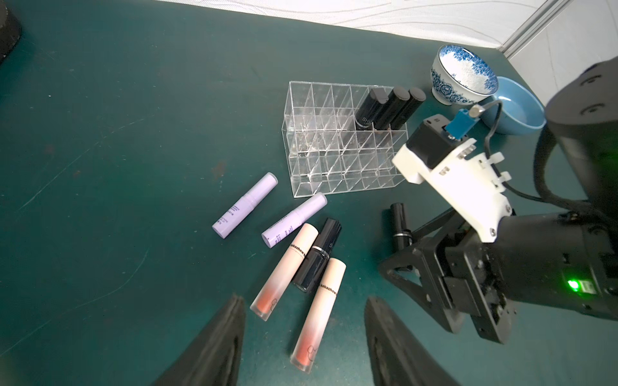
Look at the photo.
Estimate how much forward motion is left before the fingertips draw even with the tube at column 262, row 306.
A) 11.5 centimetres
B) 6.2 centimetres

B) 6.2 centimetres

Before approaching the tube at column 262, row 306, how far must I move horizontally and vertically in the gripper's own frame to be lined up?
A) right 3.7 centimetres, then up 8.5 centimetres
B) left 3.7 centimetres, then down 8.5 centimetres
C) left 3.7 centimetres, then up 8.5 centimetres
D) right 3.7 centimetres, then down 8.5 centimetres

B) left 3.7 centimetres, then down 8.5 centimetres

